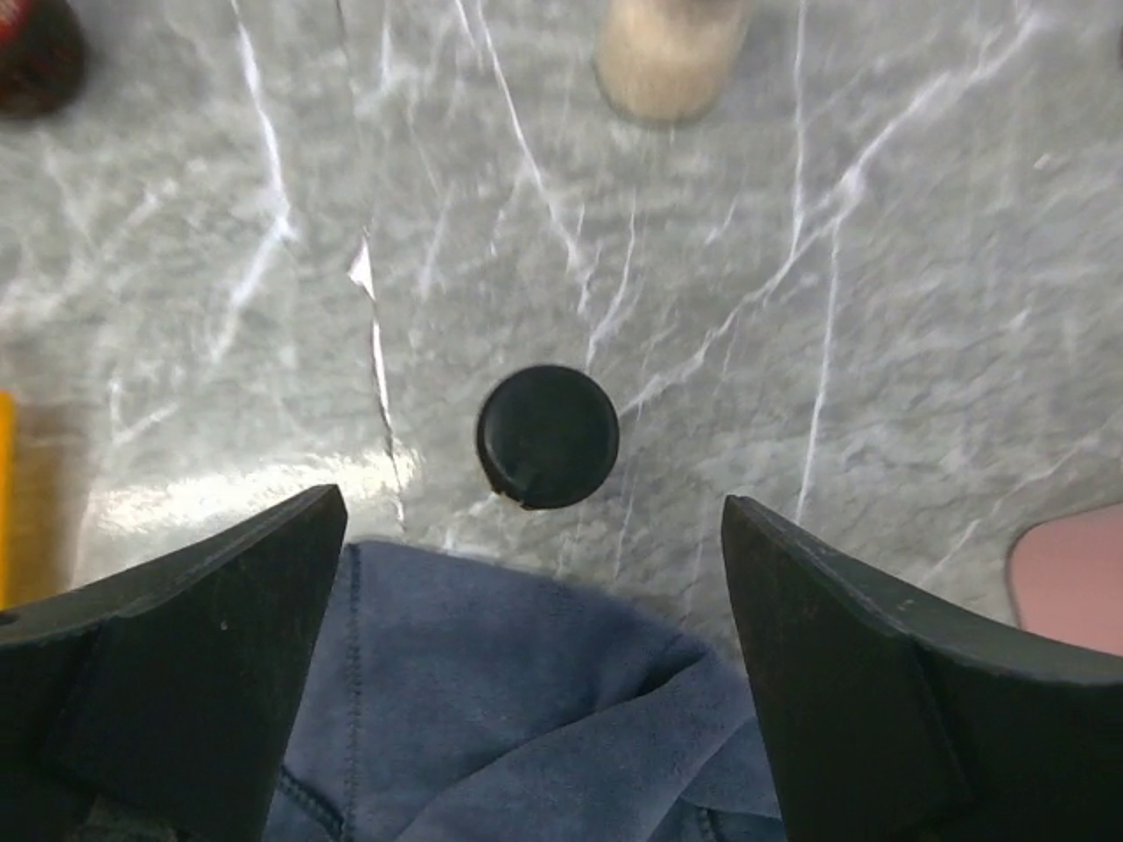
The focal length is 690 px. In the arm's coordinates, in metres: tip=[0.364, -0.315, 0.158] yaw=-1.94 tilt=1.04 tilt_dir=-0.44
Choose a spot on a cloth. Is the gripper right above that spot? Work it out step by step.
Cloth: pixel (485, 702)
Spot straight below the gripper: (518, 512)
Offset right in the image ≈ -0.005 m
Offset up in the image ≈ -0.072 m
Image right, in the arm's axes = (cos(yaw), sin(yaw)) = (cos(-1.94), sin(-1.94)) = (-0.361, -0.933)
Image up, in the arm's axes = (-sin(yaw), cos(yaw)) = (0.933, -0.361)
Move = offset right × image right + offset up × image up = -0.005 × (-0.361, -0.933) + (-0.072) × (0.933, -0.361) = (-0.065, 0.031) m
New position = tip + move = (0.364, -0.315) + (-0.065, 0.031) = (0.299, -0.284) m
Distance to move = √((-0.065)² + 0.031²) = 0.072 m
Lined up (within 0.02 m)? 0.072 ≥ 0.02, so no
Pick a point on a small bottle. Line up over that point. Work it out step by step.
Small bottle: pixel (669, 51)
Spot straight below the gripper: (518, 512)
Offset right in the image ≈ 0.059 m
Offset up in the image ≈ 0.188 m
Image right, in the arm's axes = (cos(yaw), sin(yaw)) = (cos(-1.94), sin(-1.94)) = (-0.361, -0.933)
Image up, in the arm's axes = (-sin(yaw), cos(yaw)) = (0.933, -0.361)
Move = offset right × image right + offset up × image up = 0.059 × (-0.361, -0.933) + 0.188 × (0.933, -0.361) = (0.154, -0.123) m
New position = tip + move = (0.364, -0.315) + (0.154, -0.123) = (0.518, -0.438) m
Distance to move = √(0.154² + (-0.123)²) = 0.197 m
Lined up before moving (within 0.02 m)? 0.197 ≥ 0.02, so no
